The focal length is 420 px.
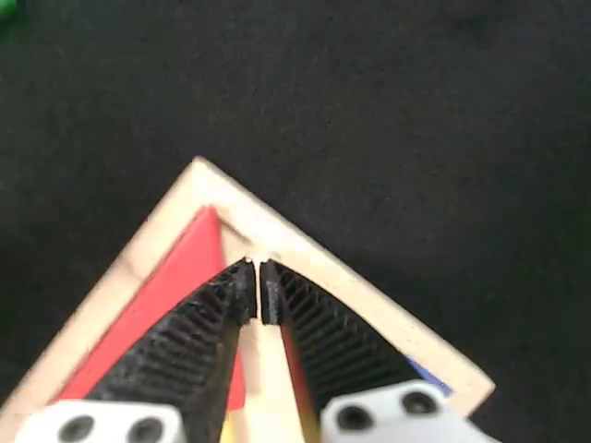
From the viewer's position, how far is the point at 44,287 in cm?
13.7

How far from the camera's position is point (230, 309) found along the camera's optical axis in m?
0.108

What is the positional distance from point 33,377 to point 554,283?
6.92 inches

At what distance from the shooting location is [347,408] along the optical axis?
7.7 cm

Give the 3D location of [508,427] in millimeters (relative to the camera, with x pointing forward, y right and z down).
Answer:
(150, 78, 76)

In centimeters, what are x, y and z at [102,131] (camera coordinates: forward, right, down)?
(13.1, -5.8, -2.6)

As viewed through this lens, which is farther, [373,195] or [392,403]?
[373,195]

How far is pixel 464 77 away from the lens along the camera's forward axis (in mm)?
133

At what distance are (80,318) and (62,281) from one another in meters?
0.014

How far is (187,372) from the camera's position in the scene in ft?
0.282

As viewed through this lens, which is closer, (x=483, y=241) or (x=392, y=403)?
(x=392, y=403)

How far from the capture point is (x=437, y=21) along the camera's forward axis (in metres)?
0.131

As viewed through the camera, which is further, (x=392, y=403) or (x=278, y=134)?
(x=278, y=134)

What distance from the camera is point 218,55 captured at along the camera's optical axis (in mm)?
129

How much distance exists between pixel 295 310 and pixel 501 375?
0.287 ft

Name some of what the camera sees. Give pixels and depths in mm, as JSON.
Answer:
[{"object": "tray", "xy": [314, 254], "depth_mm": 135}]

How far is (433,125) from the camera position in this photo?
0.444 ft

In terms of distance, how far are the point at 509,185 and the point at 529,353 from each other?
2.34 inches
